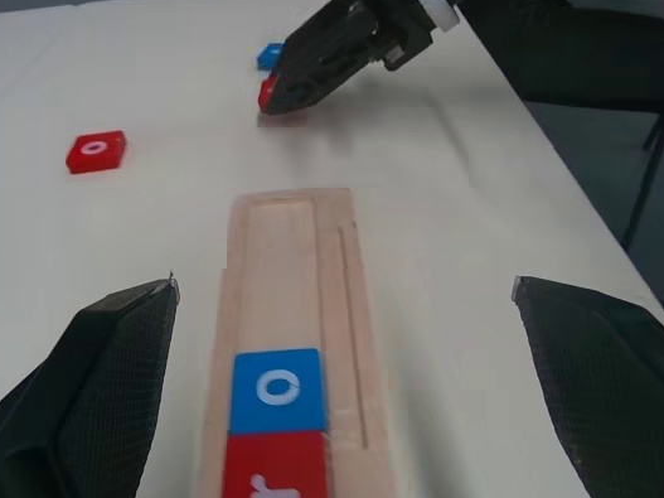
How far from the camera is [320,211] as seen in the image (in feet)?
0.785

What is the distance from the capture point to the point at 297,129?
30.7 centimetres

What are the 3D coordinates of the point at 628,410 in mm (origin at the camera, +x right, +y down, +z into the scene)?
(42, 23, 72)

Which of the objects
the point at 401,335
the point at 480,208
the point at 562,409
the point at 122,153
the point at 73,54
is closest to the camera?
the point at 562,409

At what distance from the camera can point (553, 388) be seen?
91 millimetres

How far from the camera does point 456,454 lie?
0.516 ft

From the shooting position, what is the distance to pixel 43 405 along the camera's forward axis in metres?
0.061

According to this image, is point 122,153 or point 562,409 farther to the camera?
point 122,153

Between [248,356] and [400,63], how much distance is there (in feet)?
0.595

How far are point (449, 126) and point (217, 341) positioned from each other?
0.629ft

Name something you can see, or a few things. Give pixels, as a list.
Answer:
- blue tile [270, 57]

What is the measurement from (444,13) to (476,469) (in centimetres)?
20.4

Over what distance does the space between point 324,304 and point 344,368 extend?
0.030 metres

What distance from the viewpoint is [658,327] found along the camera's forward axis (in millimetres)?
76

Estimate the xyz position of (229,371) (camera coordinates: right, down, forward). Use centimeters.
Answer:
(-3.6, 4.3, 17.4)

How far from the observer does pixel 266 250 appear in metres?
0.222

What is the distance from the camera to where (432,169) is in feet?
0.880

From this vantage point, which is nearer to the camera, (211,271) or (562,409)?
(562,409)
